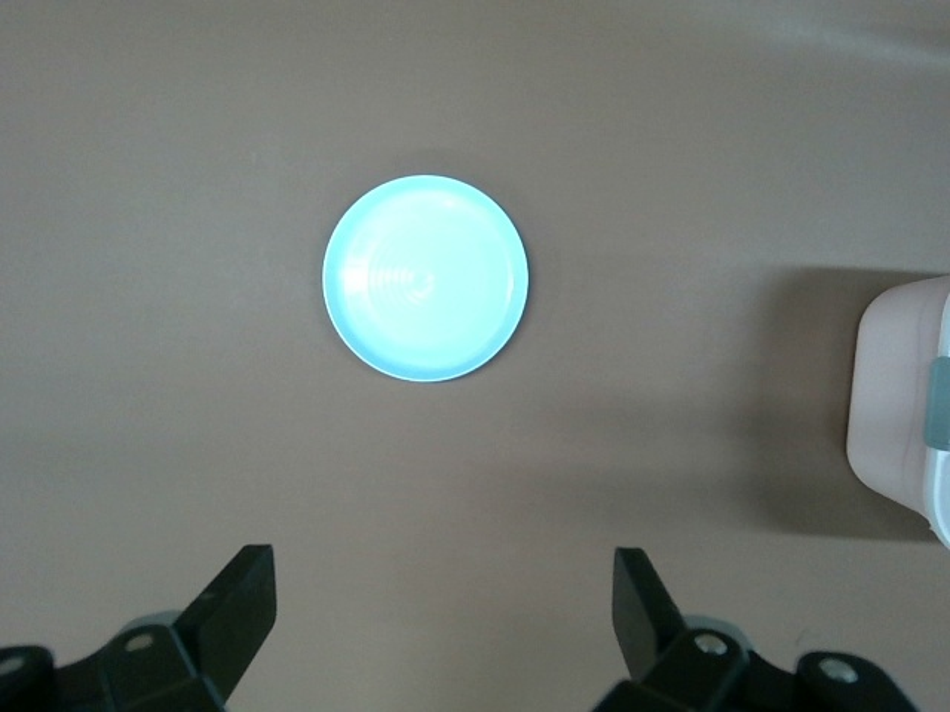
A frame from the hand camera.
Question: How far ahead along the tool axis is the light blue plate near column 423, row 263 from the TCP? A rough figure will do.
Answer: 37 centimetres from the fingertips.

Question: pointing at the light blue plate: required horizontal and vertical move
A rough figure will do.
Answer: Slide 4 centimetres left and 12 centimetres up.

